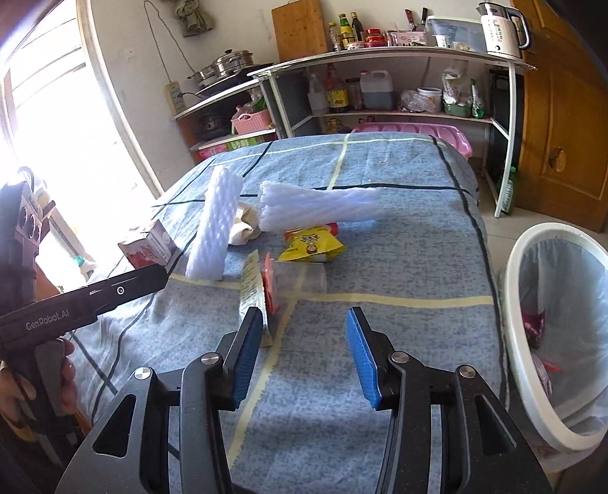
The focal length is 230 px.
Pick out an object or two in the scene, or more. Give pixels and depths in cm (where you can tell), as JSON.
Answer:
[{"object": "paper wrapper", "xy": [253, 289], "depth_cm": 17.4}, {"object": "white waste bin", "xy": [521, 304]}]

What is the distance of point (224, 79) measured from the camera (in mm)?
848

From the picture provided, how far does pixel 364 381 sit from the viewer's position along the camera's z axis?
0.252ft

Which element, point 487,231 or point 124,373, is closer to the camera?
point 124,373

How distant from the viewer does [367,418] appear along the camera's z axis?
104mm

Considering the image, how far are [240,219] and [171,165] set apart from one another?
52.60 inches

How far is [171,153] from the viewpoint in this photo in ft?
3.854

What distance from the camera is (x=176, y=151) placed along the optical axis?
46.97 inches

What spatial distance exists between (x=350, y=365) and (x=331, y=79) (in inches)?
48.81

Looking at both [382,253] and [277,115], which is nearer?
[382,253]

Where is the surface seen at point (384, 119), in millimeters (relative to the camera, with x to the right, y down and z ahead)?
(425, -700, 1005)

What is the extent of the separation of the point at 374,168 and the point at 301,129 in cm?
96.2

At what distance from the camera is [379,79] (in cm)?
83.6

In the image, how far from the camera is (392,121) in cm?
99.1

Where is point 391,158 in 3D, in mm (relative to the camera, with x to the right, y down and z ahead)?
(129, -142, 302)

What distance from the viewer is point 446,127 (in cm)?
83.9

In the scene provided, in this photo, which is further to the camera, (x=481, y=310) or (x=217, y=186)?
(x=217, y=186)

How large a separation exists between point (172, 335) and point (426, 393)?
0.666 ft
